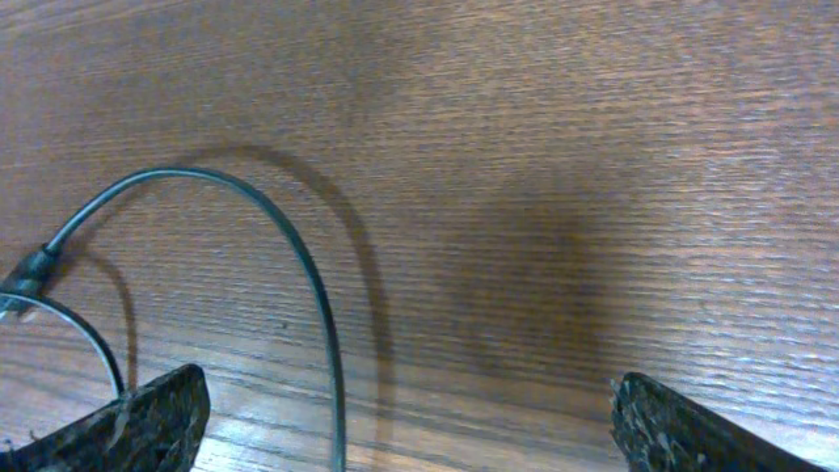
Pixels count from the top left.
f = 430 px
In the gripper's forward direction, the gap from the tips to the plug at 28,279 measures 7.9 centimeters.
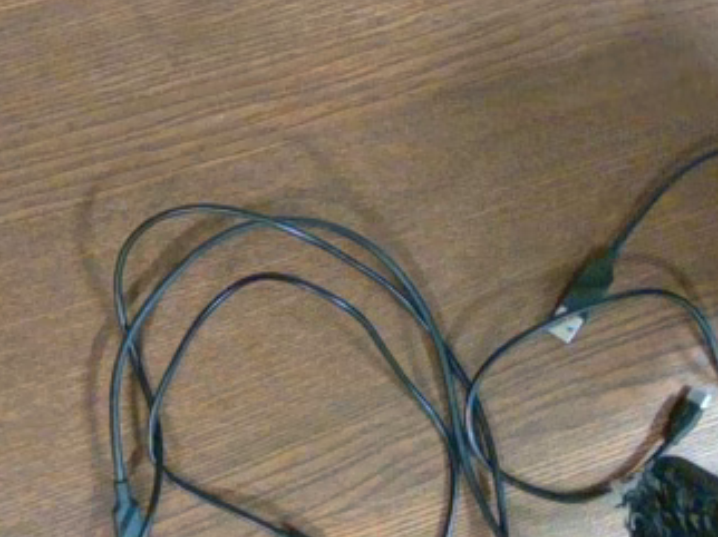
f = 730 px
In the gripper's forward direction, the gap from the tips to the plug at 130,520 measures 15.8 centimeters.
